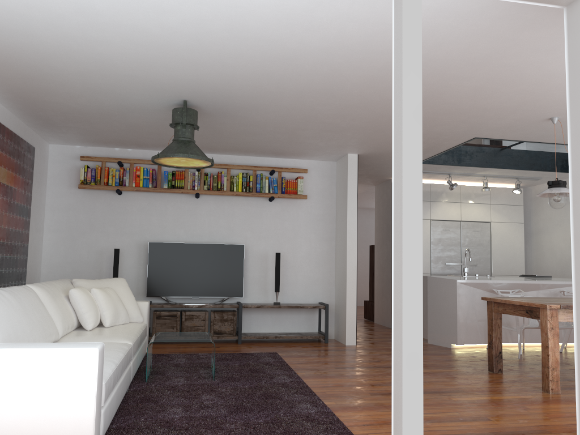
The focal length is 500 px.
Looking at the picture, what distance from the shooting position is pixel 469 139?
5.80m

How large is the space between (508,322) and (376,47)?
4.65 meters

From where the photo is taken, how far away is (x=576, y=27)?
90.2 inches

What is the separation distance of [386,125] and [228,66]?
2.12m

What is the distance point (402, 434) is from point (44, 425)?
5.44ft

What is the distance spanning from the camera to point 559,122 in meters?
4.93

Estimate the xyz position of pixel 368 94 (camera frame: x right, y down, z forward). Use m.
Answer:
(0.68, -1.07, 4.37)

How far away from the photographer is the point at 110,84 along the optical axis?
4.25m

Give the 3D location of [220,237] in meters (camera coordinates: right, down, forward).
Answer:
(-0.94, 0.27, 6.82)

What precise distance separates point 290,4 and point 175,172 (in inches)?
162

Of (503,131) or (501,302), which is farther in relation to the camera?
(503,131)

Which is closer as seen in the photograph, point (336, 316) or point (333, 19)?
point (333, 19)

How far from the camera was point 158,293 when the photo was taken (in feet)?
21.0

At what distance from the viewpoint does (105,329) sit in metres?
4.47

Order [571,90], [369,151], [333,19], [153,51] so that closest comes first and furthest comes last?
[571,90], [333,19], [153,51], [369,151]

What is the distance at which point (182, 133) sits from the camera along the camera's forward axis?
461 cm

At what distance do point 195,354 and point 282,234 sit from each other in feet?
7.16

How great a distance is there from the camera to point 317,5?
2.89 meters

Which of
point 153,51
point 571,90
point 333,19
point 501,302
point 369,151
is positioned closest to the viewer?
point 571,90

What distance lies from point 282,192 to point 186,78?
2991 millimetres

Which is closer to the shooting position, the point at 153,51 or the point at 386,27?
the point at 386,27

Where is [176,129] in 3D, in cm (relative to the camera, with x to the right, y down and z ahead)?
(-105, -81, 464)

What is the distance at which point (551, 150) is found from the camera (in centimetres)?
757
